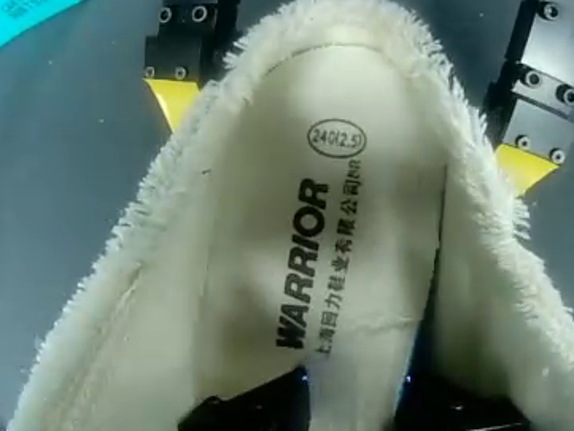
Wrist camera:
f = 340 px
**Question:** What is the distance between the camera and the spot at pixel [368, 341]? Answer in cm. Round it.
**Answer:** Roughly 9 cm

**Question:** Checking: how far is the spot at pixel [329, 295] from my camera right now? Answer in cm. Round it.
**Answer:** Roughly 9 cm

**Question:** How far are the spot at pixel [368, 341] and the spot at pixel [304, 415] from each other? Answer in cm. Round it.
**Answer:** Roughly 3 cm

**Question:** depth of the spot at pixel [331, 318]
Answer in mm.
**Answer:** Roughly 91 mm

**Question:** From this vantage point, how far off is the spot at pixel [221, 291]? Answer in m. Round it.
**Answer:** Roughly 0.09 m

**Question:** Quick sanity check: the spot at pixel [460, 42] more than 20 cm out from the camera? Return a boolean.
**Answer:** False

